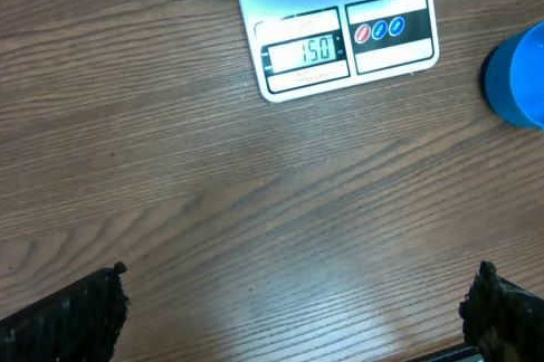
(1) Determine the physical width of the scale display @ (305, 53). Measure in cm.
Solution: 2.1 cm
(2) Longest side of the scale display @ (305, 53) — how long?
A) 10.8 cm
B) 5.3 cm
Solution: B
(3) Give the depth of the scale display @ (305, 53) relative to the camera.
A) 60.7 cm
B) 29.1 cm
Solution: B
